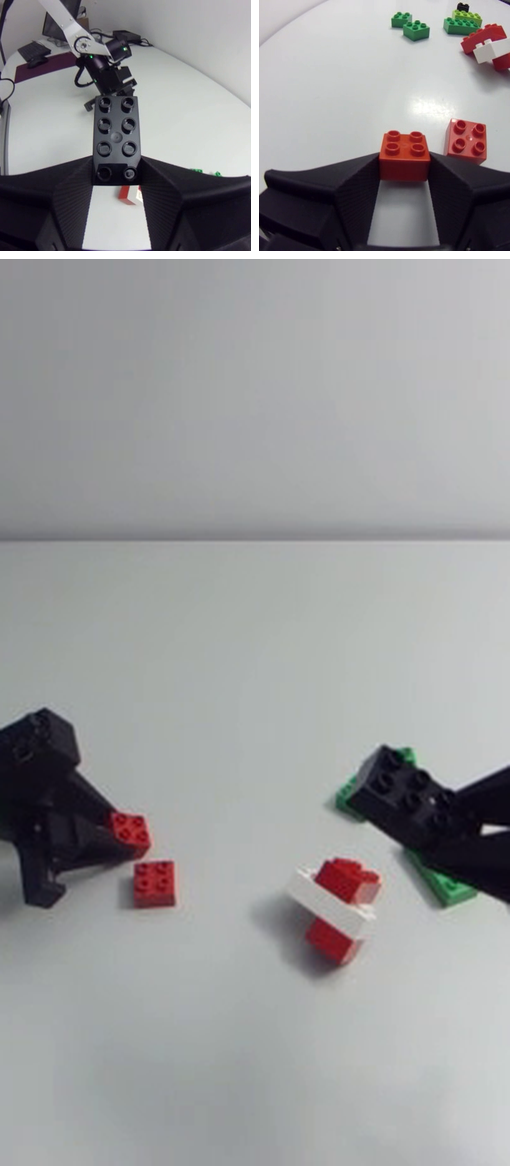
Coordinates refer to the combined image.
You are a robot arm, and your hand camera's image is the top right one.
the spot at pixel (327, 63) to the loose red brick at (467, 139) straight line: 20.7 centimeters
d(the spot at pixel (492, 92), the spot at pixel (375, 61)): 15.2 centimeters
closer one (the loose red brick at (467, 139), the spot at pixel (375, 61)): the loose red brick at (467, 139)
